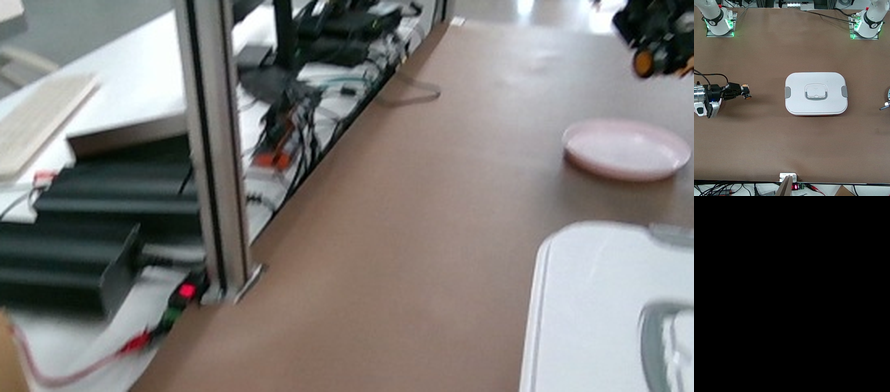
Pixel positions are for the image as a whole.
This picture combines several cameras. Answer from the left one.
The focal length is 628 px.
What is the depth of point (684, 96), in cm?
118.3
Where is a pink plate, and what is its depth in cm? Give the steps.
Pixel: (626, 150)
Edges: (561, 143), (688, 157)
Apparent size = √((688 - 561)² + (157 - 143)²) = 128 px
Physical size ≈ 18.4 cm
Distance = focal length · physical size / apparent size = 628 · 18.4 / 128 = 90.3 cm
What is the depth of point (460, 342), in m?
0.658
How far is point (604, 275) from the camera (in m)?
0.491
